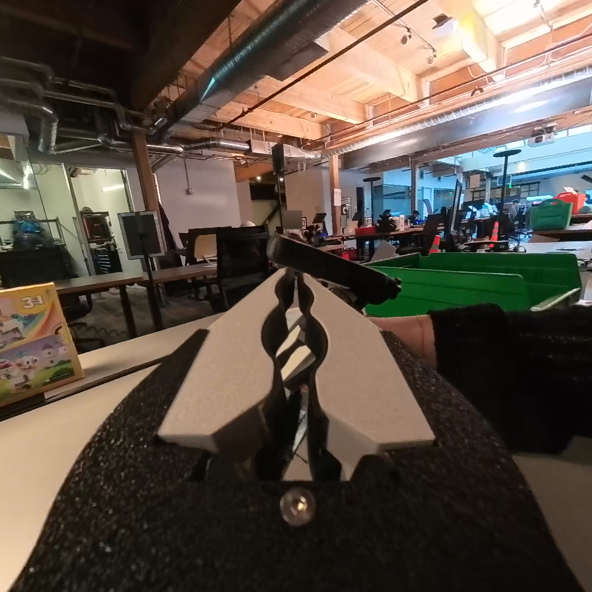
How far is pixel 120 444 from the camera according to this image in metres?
0.061

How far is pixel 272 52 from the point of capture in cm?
286.5

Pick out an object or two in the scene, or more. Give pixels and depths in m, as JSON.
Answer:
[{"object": "green divided bin", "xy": [472, 288], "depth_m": 0.409}, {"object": "pale table", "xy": [5, 482], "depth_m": 0.236}, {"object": "black sleeve", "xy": [509, 366], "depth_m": 0.230}]

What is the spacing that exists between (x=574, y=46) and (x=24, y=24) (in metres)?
6.742

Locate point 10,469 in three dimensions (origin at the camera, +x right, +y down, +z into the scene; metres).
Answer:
(-0.252, 0.155, 0.249)

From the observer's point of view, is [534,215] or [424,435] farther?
[534,215]

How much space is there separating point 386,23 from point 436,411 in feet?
13.528

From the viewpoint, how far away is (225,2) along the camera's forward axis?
2611mm

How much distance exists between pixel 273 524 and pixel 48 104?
532.8 centimetres

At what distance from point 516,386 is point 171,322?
11.974 feet

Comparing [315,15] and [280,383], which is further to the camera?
[315,15]

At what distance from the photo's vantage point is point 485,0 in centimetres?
367.1

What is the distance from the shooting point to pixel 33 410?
34.5cm

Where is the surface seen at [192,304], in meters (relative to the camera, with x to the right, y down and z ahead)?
(-1.517, 0.163, 4.235)

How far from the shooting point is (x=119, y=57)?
381.9cm

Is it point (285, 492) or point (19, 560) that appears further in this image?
point (19, 560)

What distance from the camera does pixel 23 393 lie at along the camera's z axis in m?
0.373

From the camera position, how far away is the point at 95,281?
2.086 meters
